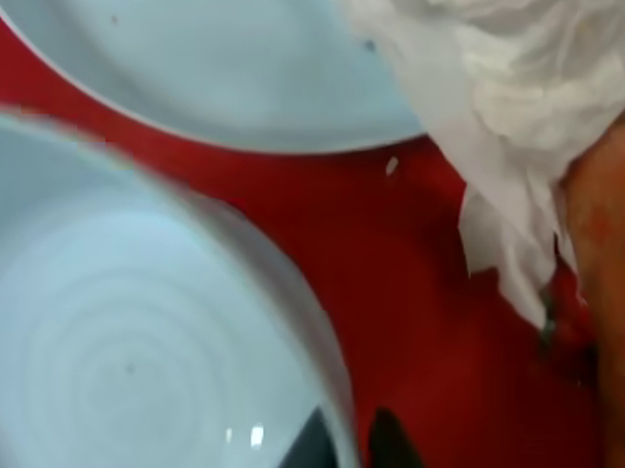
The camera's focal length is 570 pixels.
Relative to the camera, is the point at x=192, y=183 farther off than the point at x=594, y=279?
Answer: yes
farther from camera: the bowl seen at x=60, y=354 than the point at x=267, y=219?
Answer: no
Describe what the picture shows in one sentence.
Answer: A blurry close-up shows a pale round bowl-like dish, part of a pale plate and a crumpled white tissue on a red surface, with dark gripper tips at the bottom edge.
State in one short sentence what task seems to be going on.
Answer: A gripper seems to be clearing used dishes and a crumpled tissue from a red surface.
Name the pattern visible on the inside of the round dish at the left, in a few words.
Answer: faint concentric rings
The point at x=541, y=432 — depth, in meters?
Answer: 0.144
